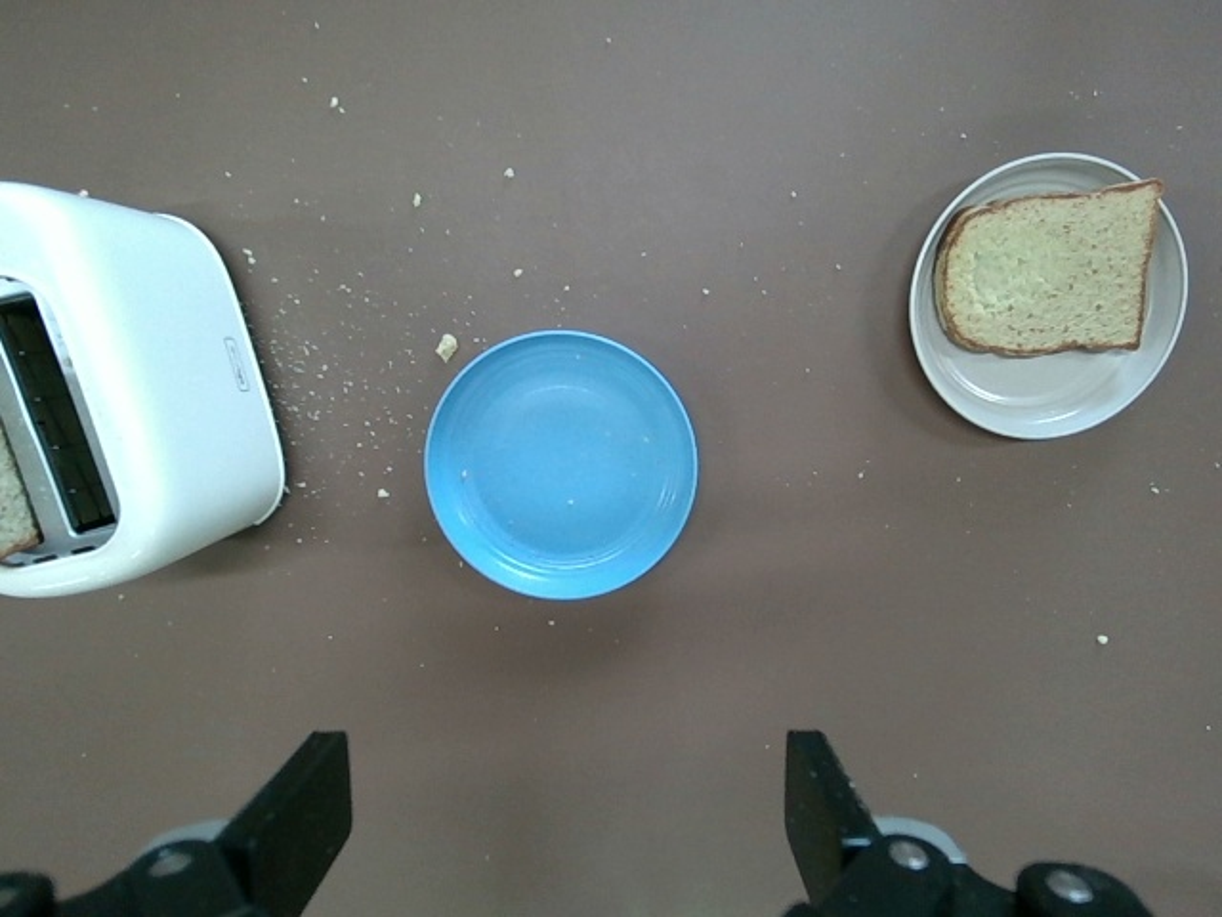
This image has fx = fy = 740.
Question: Which one's further back, the toaster or the blue plate?
Answer: the blue plate

Question: would the blue plate be more than 42 centimeters across
Answer: no

